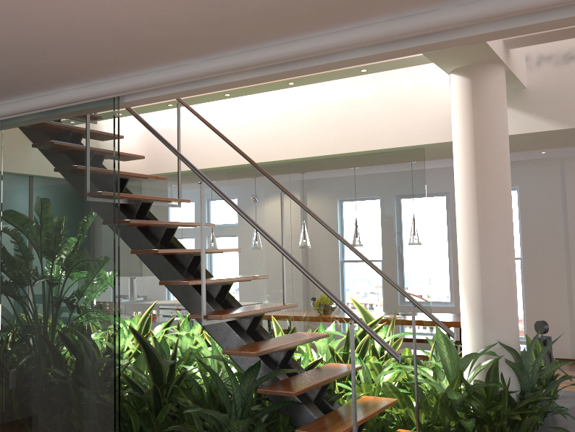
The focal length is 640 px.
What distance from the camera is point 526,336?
4.50m

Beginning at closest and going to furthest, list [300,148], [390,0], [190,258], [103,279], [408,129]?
[390,0] → [103,279] → [190,258] → [408,129] → [300,148]

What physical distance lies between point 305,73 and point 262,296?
313cm

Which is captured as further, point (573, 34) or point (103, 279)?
point (573, 34)

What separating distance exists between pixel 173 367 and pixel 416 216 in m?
2.19

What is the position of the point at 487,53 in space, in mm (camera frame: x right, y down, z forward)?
(1124, -916, 3613)

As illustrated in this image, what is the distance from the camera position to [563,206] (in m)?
8.72

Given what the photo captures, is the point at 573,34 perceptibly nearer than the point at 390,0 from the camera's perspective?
No

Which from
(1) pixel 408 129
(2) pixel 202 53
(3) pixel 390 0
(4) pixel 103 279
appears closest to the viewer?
(3) pixel 390 0

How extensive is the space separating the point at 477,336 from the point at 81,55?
2631mm

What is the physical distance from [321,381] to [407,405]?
2.58 ft

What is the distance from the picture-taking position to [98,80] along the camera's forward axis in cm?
312

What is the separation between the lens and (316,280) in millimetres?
2862

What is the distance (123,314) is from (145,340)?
2.89 meters

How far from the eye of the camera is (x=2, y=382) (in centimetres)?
356

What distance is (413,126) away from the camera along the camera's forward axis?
485 centimetres

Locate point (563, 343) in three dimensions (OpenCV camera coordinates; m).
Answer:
(3.67, 1.70, 8.66)

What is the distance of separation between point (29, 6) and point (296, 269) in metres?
3.63

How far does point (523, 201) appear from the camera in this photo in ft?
29.4

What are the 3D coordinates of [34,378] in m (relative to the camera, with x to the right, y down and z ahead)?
(-1.35, 0.87, 3.43)

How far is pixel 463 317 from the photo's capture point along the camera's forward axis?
12.6 ft

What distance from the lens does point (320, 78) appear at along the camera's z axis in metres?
4.53

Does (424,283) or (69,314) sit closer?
(69,314)
